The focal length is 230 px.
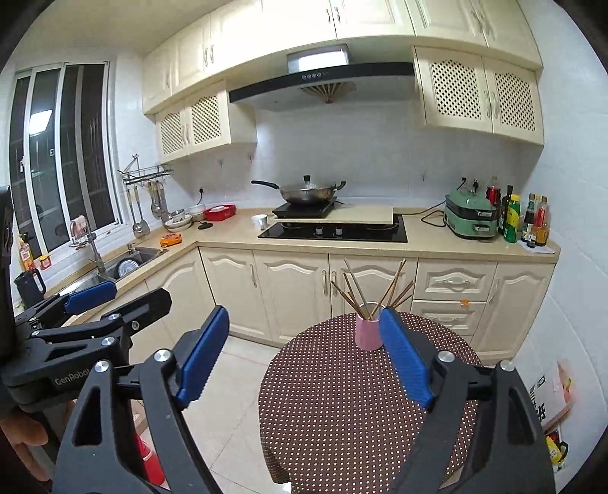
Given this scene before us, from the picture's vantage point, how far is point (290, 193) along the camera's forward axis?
4.021 feet

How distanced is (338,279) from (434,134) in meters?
1.04

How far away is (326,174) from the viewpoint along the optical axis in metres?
1.47

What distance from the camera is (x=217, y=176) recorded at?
69.22 inches

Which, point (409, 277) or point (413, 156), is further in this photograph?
point (413, 156)

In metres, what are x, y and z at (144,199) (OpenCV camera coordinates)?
(-1.183, -0.359, 1.439)

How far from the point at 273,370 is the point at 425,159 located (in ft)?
4.46

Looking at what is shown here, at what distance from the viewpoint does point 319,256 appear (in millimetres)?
1070

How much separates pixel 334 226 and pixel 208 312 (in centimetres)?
97.6

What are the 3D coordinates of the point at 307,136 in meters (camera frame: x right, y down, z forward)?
(0.025, -0.727, 1.411)

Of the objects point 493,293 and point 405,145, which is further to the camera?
point 405,145

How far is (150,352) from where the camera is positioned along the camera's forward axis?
95.1 centimetres

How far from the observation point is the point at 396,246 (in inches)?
37.40

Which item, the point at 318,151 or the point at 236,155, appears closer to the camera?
the point at 318,151

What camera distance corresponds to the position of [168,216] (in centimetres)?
160.0

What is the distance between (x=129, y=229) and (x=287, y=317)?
50.00 inches

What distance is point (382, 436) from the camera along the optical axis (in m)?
0.33
